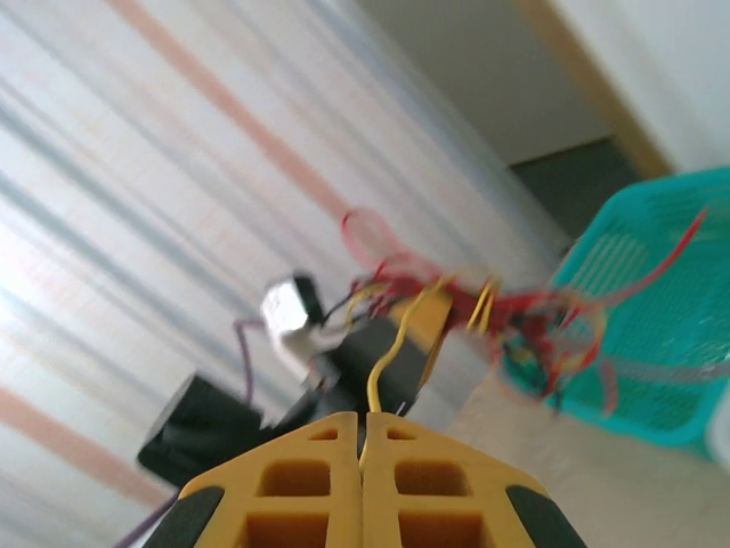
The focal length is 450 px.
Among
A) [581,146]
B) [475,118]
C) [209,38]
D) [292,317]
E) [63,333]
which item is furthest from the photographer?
[475,118]

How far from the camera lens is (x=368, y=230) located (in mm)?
775

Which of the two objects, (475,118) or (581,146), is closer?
(581,146)

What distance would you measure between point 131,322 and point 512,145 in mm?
3113

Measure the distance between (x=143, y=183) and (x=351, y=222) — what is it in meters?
0.33

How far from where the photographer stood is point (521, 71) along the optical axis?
2.65 metres

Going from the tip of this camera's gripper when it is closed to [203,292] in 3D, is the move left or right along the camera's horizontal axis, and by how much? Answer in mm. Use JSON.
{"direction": "left", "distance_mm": 244}

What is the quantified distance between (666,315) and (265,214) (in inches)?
23.00

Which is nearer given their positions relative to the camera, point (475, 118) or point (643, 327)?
point (643, 327)

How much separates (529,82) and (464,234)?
2275 mm

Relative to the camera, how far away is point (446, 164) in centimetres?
81.7

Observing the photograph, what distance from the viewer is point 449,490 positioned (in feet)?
0.24

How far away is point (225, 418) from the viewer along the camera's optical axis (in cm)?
30.0

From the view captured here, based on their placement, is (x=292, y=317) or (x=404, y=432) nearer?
(x=404, y=432)

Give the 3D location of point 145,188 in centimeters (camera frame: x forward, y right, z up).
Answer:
(65.6, -31.8, 12.1)

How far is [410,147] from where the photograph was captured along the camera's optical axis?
0.79 m

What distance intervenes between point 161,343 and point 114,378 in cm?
8.0

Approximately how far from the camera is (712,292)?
1.799ft

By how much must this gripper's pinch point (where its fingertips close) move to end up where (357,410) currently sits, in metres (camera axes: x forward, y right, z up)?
(0.177, -0.004, -0.050)

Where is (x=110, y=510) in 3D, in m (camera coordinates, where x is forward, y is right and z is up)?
(0.653, -0.370, -0.351)

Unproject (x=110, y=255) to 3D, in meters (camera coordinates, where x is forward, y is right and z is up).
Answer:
(0.643, -0.363, 0.023)

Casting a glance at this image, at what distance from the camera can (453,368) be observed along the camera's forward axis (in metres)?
0.83

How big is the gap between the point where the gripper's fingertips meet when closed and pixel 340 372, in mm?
197

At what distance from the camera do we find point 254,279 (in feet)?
2.34

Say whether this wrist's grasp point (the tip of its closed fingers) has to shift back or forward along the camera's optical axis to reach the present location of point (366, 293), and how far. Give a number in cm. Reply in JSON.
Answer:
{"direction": "forward", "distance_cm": 22.3}

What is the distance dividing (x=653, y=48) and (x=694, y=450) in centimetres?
46.7

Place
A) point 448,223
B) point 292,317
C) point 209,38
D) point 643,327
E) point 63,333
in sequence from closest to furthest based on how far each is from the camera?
point 292,317 → point 643,327 → point 63,333 → point 209,38 → point 448,223
